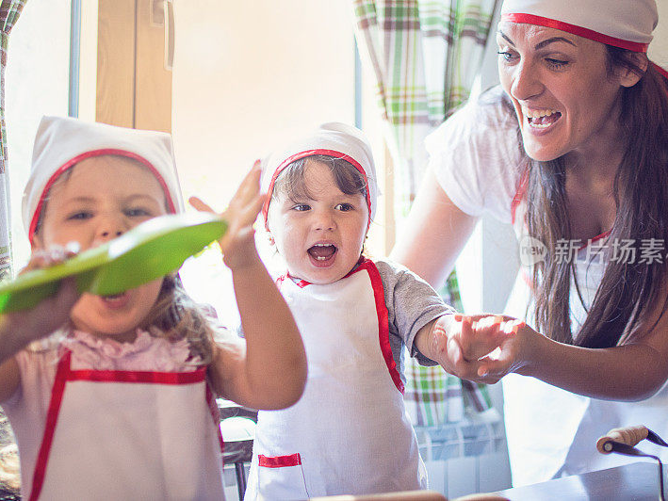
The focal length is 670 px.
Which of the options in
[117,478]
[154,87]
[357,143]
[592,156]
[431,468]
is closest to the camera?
[117,478]

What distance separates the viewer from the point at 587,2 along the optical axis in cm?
95

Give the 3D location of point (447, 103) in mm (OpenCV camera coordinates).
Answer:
(339, -442, 2000)

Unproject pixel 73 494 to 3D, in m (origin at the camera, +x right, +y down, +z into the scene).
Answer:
(-0.20, 0.19, 0.52)

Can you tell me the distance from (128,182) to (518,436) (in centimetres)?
100

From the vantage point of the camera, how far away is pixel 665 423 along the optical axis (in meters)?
1.15

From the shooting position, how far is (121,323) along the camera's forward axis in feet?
1.83

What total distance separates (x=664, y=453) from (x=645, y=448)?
0.08 m

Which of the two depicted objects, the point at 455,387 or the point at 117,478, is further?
the point at 455,387

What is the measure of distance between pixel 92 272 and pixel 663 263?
3.10 ft

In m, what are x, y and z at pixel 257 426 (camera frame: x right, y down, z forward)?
(-0.10, 0.23, 0.89)

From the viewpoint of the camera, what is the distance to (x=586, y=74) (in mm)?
1009

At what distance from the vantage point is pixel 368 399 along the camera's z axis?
86cm

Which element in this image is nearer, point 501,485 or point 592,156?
point 592,156

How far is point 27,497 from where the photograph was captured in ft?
1.73

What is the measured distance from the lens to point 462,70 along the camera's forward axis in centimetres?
199

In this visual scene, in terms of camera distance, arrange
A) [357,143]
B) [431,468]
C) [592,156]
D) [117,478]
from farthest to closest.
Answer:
[431,468] > [592,156] > [357,143] > [117,478]

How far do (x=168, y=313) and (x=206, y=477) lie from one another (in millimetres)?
145

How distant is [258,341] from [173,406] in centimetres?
9

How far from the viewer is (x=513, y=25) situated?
993 millimetres

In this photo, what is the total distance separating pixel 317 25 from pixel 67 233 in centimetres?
186

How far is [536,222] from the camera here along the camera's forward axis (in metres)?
1.17

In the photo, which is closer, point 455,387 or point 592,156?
point 592,156
